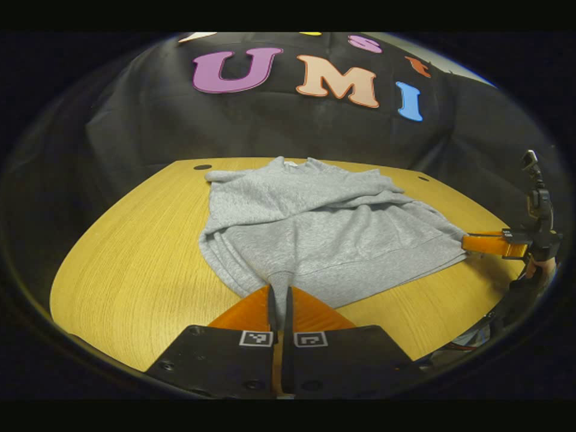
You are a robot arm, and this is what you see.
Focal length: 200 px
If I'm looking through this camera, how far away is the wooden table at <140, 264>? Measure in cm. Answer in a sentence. Relative to the camera, the wooden table at <140, 264> sits at a depth of 17.0 cm.
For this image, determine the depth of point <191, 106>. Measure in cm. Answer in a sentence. From the look of it, point <191, 106> is 50.8 cm from the camera.
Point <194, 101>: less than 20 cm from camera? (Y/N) N.
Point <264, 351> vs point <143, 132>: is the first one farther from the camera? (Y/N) N.
